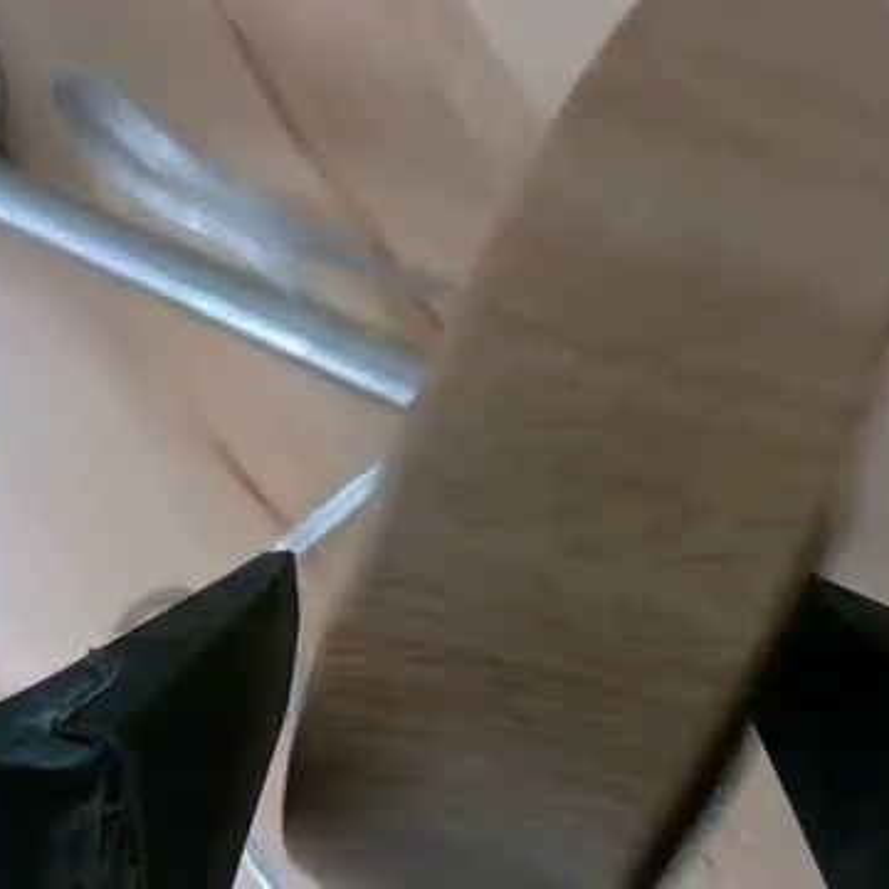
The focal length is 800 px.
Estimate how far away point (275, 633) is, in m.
0.10
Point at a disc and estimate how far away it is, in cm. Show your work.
Position in the image: (643, 445)
Edges: (441, 356), (826, 542)
Span in the image = sqrt((826 - 441)^2 + (542 - 356)^2) = 428 px
Actual span ≈ 3.7 cm
Distance from the camera = focal length * actual span / span in the image = 800 * 3.7 / 428 = 6.9 cm
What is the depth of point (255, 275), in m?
0.19
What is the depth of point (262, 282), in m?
0.19
